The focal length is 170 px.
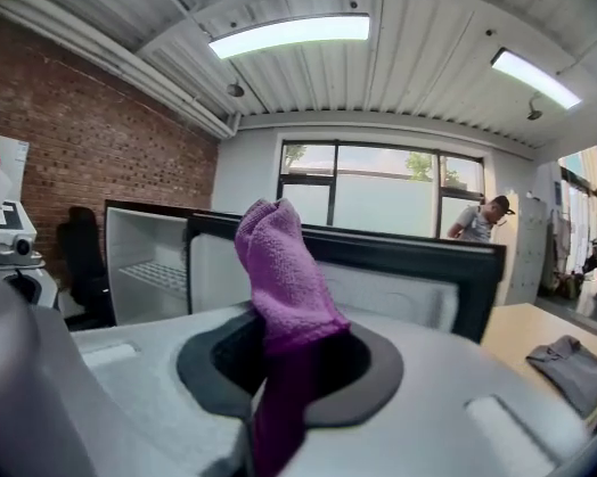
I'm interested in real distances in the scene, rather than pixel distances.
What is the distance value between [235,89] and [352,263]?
1926mm

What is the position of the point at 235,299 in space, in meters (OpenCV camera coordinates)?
(-0.083, 0.083, 0.218)

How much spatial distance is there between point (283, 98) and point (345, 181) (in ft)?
4.908

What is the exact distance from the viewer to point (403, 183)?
2.301 metres

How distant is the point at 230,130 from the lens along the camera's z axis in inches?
85.65

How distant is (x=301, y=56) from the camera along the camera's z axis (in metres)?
1.097

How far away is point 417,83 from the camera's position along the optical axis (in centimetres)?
119.0

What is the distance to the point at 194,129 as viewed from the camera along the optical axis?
1907 millimetres

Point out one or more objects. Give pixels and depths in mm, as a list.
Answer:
- cloth (281, 269): 93 mm

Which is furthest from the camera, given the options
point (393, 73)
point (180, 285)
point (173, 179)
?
point (173, 179)

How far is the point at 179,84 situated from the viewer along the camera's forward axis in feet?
4.388

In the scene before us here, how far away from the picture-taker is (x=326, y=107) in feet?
6.463

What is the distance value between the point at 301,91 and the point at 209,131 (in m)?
1.491

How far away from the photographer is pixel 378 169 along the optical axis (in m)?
2.359

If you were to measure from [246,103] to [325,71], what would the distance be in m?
1.263

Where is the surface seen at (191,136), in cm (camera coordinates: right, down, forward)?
(-150.1, -140.4, 190.5)

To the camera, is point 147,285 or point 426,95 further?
point 426,95

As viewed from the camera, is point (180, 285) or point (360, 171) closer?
point (180, 285)
